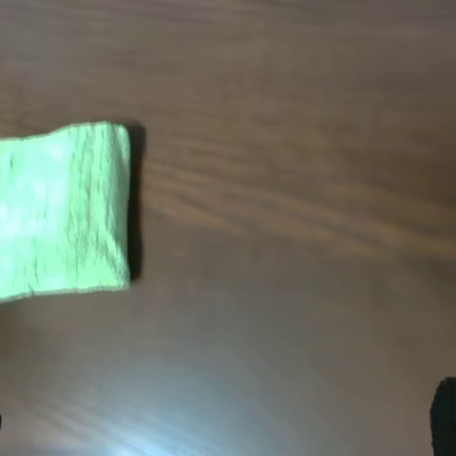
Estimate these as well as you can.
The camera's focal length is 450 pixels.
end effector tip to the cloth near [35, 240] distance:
295 mm
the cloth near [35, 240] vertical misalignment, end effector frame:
down by 71 mm
